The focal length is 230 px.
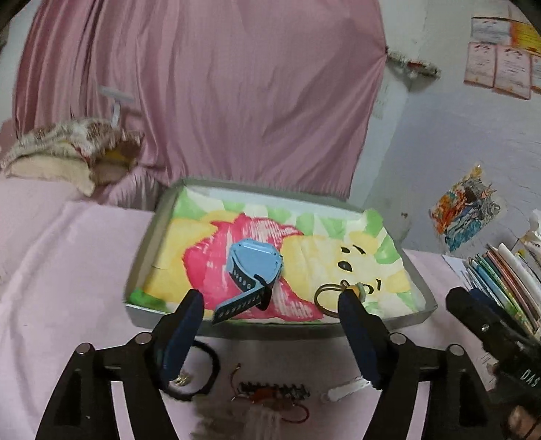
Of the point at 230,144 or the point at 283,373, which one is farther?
the point at 230,144

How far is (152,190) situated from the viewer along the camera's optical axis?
1.10m

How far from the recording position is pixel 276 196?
15.23 inches

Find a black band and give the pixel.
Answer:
(203,373)

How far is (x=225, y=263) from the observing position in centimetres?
25.6

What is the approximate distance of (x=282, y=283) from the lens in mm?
250

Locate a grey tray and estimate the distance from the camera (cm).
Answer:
(412, 319), 21.3 cm

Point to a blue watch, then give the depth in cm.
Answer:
(255,270), 20.6 cm

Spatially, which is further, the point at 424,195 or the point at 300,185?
the point at 300,185

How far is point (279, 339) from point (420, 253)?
376 millimetres

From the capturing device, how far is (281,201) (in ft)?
1.28

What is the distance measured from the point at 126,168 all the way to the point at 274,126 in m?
0.80

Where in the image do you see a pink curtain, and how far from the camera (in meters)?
(202,83), 0.952 meters

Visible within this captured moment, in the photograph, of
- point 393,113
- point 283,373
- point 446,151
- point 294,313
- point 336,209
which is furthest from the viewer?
point 393,113

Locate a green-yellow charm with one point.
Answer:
[358,290]

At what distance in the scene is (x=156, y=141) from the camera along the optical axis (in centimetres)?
102.6

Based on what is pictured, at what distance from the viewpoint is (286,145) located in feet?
3.91

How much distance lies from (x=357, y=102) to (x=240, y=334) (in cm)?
126.2

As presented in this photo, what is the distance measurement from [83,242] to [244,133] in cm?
105.0

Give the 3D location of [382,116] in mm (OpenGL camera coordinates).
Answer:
(664, 633, -1129)

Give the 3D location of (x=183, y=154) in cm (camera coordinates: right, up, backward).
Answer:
(-47.2, 36.0, -113.0)

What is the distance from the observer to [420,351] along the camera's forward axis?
5.8cm
